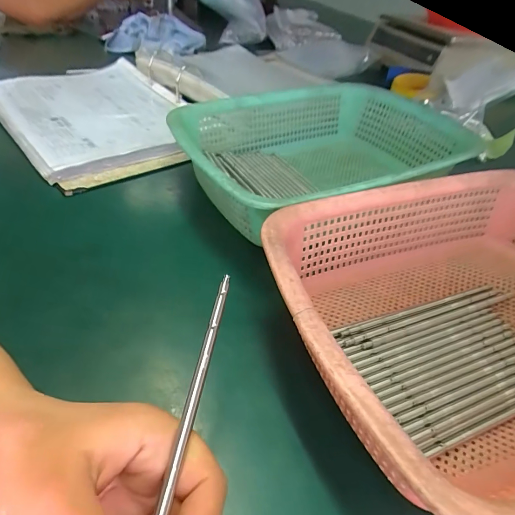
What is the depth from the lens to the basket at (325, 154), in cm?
40.8
